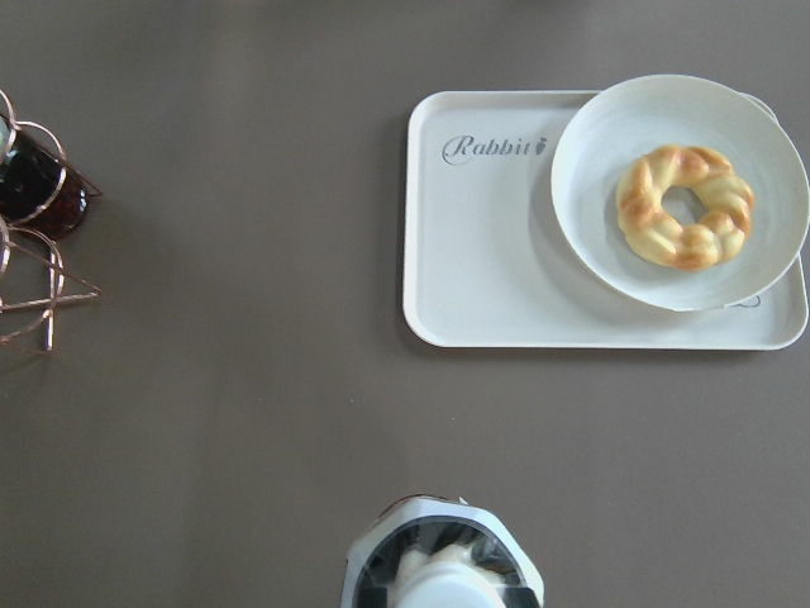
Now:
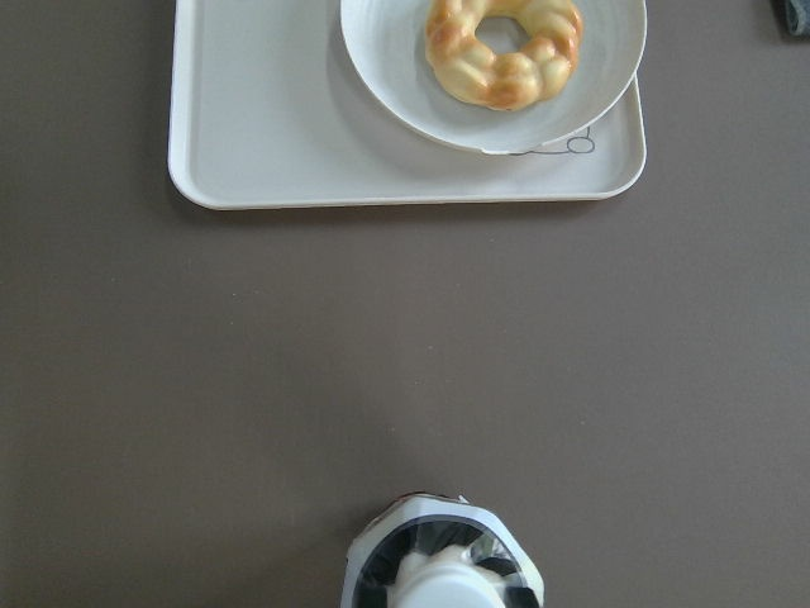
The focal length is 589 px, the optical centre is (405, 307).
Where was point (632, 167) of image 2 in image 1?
[794, 321]
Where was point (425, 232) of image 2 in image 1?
[615, 372]
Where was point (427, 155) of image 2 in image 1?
[615, 304]
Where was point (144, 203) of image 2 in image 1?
[378, 337]
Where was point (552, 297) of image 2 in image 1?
[726, 434]
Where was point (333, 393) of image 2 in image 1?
[541, 511]
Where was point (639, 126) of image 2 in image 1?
[798, 284]
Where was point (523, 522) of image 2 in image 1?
out of view
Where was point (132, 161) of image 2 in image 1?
[367, 300]
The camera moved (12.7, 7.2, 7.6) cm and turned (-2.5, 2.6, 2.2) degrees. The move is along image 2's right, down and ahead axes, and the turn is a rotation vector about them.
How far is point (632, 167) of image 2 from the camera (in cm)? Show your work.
In image 1: (794, 321)
Lens distortion: small
Without the rotation = (794, 321) rotated by (2.5, -2.6, -2.2) degrees = (757, 281)
Disparity in x = 757 - 632 = 125 px
Pixels from centre = 757 - 405 = 352 px
Depth = (focal length * move right - pixels from centre * move ahead) / disparity = (589 * 12.7 - 352 * 7.6) / 125 = (7480.3 - 2675.2) / 125 = 4805.1 / 125 = 38.4 cm
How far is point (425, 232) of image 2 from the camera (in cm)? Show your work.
In image 1: (615, 372)
Lens distortion: small
Without the rotation = (615, 372) rotated by (2.5, -2.6, -2.2) degrees = (586, 338)
Disparity in x = 586 - 425 = 161 px
Pixels from centre = 586 - 405 = 181 px
Depth = (focal length * move right - pixels from centre * move ahead) / disparity = (589 * 12.7 - 181 * 7.6) / 161 = (7480.3 - 1375.6) / 161 = 6104.7 / 161 = 37.9 cm
